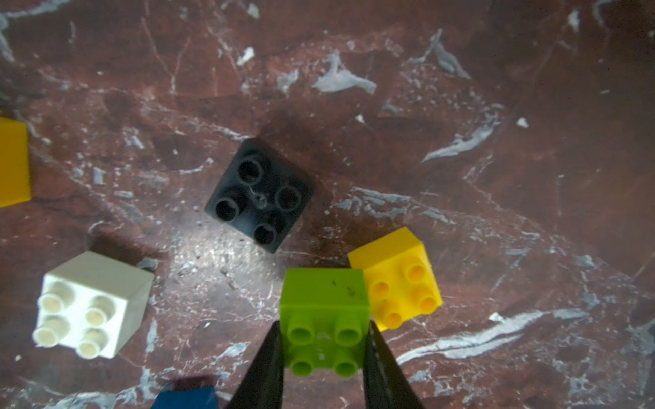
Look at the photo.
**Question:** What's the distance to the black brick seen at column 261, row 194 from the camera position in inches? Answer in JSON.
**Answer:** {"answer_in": 3.5}

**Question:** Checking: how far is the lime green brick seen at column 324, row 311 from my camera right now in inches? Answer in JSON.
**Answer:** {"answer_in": 3.1}

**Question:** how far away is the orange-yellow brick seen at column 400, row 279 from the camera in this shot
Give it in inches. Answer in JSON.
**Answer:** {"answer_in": 3.9}

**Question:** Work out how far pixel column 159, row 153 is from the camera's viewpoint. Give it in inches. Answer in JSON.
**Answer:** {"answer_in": 3.9}

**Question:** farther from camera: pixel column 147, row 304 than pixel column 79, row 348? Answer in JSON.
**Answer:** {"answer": true}

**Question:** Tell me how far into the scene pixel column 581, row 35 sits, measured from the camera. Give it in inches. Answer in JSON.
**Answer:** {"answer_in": 3.8}

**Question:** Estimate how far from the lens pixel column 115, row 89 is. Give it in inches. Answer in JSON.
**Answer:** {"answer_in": 3.7}

